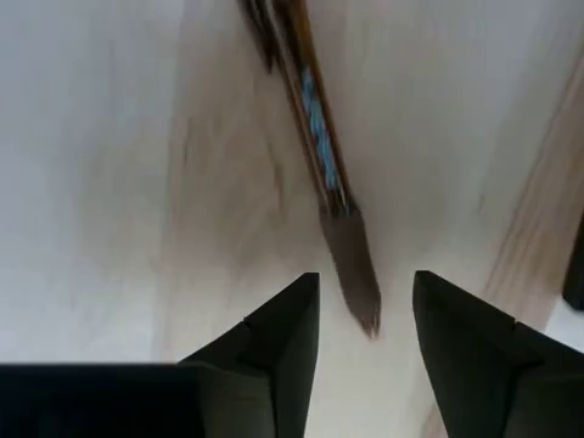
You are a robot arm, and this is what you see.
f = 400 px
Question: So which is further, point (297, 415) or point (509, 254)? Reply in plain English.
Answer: It would be point (509, 254).

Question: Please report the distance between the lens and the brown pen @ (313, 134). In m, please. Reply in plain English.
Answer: 0.097 meters, roughly.

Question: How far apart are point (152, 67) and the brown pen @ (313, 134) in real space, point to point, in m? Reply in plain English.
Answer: It comes to 0.039 meters.

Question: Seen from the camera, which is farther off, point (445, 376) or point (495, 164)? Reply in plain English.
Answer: Farther: point (495, 164)

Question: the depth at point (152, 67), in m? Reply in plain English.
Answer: It's roughly 0.091 meters from the lens.

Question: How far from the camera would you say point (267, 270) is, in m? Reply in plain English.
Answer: Somewhere near 0.109 meters.

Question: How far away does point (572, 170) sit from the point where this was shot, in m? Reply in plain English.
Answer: It's roughly 0.102 meters from the lens.

